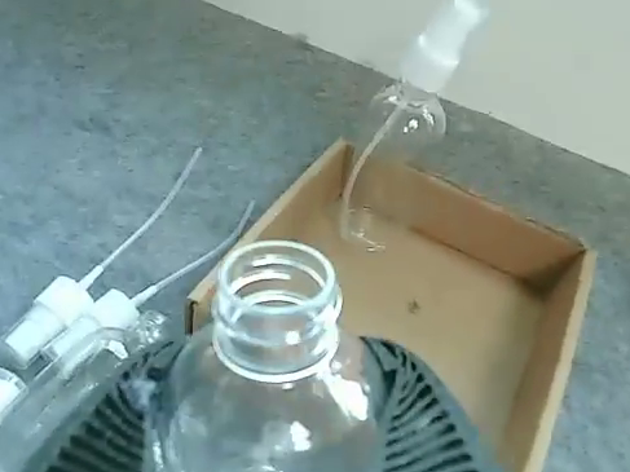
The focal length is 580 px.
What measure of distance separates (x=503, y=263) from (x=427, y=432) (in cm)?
26.0

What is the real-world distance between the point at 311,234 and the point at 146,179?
0.105 m

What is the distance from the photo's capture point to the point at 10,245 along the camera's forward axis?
0.977ft

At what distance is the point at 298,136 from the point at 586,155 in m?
0.218

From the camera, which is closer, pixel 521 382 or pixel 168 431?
pixel 168 431

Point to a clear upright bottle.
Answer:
(271, 317)

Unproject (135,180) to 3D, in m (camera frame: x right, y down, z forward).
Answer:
(-0.108, -0.033, 0.346)

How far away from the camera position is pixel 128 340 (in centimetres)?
26.1

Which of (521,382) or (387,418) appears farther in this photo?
(521,382)

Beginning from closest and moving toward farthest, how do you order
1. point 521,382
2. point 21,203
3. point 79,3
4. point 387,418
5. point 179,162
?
point 387,418
point 521,382
point 21,203
point 179,162
point 79,3

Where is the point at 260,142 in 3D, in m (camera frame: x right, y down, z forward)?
(-0.036, -0.062, 0.390)

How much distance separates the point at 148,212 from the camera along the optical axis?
0.329m

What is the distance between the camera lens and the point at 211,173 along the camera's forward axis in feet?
1.185

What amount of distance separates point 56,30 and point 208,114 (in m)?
0.148

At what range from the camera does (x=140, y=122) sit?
1.261 ft

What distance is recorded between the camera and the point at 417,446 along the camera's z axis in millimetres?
90

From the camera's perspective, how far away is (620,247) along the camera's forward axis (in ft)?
1.236

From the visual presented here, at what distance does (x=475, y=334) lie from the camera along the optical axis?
1.009 feet
